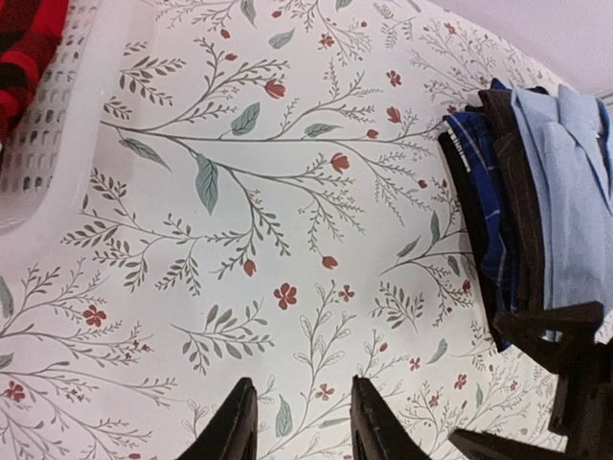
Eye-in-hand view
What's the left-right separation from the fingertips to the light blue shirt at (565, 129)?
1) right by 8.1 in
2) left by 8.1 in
1) right by 8.1 in

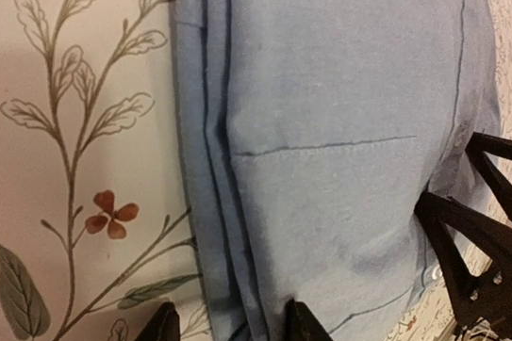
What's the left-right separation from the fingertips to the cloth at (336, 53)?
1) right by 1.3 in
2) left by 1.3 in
1) right by 1.3 in

